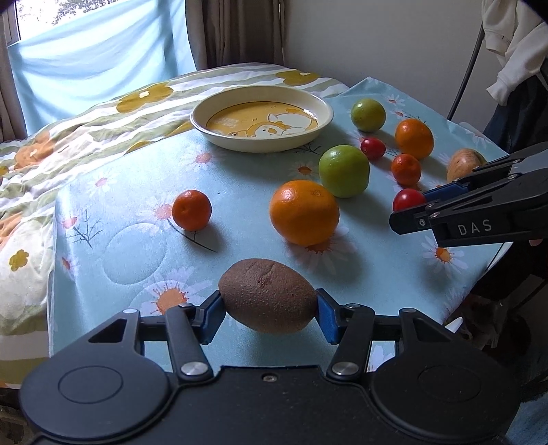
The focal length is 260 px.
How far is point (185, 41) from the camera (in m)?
1.150
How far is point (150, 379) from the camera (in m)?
0.053
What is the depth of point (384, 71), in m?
0.863
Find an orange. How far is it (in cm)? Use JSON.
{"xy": [303, 211], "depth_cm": 19.1}
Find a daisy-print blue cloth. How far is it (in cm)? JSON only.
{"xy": [122, 254], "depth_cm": 21.4}
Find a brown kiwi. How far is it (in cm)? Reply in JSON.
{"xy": [265, 294], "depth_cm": 12.8}
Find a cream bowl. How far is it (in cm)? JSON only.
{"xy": [269, 141], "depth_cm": 27.0}
